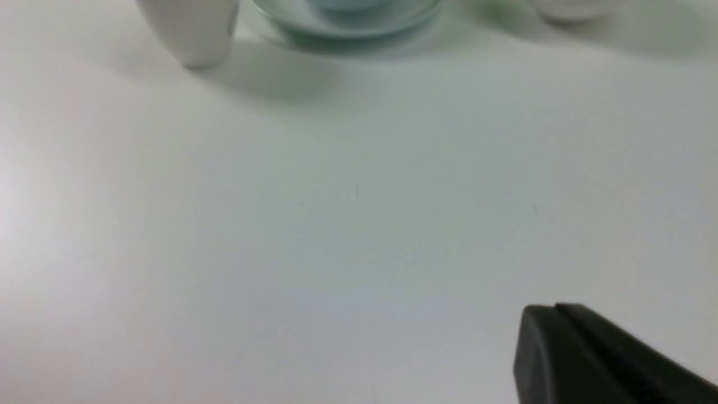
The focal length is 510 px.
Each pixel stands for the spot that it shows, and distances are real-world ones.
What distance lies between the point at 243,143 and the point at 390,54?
153mm

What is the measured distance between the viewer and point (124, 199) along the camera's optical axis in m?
0.311

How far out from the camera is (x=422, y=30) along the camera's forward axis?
0.447 meters

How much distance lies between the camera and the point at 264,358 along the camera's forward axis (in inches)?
9.91

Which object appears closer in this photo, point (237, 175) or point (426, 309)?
point (426, 309)

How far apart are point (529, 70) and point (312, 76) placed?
6.88 inches

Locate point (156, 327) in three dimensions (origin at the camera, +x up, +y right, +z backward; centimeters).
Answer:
(-5.9, -10.9, -26.0)

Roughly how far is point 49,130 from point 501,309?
31.7 cm

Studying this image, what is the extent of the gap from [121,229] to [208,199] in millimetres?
51

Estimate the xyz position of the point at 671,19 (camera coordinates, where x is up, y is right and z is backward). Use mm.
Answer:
(176, 277, -469)

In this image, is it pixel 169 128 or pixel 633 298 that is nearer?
pixel 633 298

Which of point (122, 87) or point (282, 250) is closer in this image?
point (282, 250)

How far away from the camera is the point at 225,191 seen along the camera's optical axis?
31.9 centimetres

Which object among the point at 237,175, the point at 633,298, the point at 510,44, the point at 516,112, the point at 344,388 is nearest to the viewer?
the point at 344,388

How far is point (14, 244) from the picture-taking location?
0.288 m

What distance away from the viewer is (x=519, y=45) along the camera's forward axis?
43.6 cm

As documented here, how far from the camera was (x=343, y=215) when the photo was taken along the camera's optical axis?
1.018 ft

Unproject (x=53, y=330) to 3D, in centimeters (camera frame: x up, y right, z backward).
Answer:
(-6.0, -15.9, -25.6)

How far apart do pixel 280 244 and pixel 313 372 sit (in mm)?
79

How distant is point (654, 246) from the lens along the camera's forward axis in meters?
0.304

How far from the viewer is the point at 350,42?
0.430 metres

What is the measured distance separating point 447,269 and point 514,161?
0.339 feet

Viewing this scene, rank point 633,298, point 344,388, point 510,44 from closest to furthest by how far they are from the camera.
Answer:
point 344,388 → point 633,298 → point 510,44
